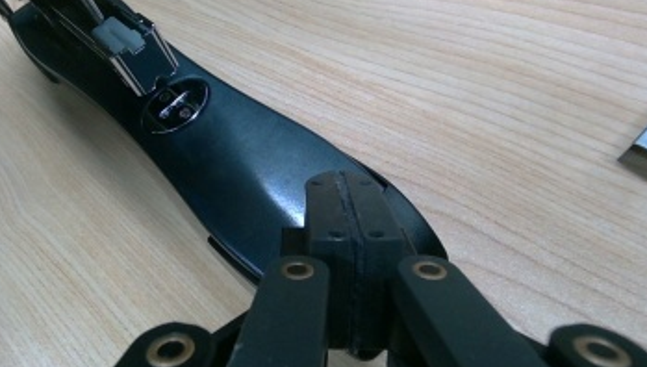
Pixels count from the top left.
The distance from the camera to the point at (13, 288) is 13.8 cm.
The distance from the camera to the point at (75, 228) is 14.6 cm.
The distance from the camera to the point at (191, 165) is 13.7 cm.
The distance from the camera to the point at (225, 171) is 13.2 cm.
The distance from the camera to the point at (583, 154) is 13.2 cm.
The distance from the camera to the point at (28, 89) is 19.2 cm.
